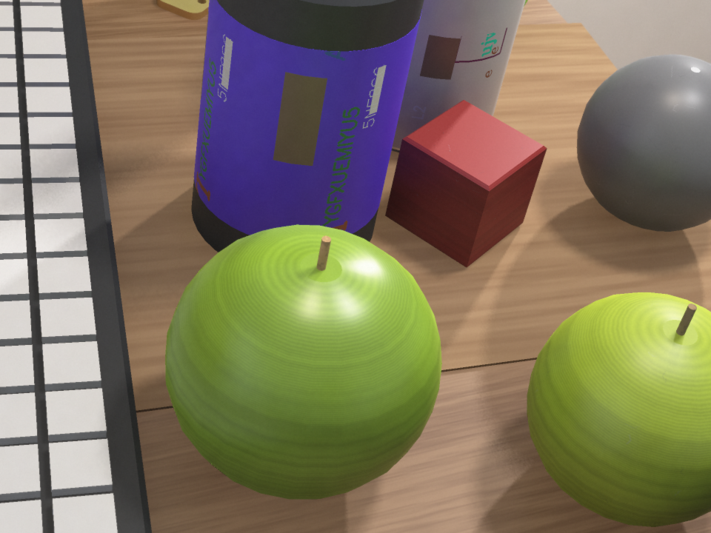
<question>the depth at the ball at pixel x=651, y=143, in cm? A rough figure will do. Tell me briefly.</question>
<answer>Maybe 44cm.</answer>
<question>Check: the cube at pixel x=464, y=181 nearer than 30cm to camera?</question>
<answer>No</answer>
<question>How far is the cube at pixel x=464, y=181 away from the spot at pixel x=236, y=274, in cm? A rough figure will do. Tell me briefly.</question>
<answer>Around 13cm, point to point.</answer>
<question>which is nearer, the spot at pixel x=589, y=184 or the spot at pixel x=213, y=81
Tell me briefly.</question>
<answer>The spot at pixel x=213, y=81 is closer to the camera.</answer>
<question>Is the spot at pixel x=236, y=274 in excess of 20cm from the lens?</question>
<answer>Yes</answer>
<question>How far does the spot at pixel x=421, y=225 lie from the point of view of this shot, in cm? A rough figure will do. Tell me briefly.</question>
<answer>45cm or so.</answer>
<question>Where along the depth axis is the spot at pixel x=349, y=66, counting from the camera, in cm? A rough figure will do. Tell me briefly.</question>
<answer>38cm, roughly.</answer>
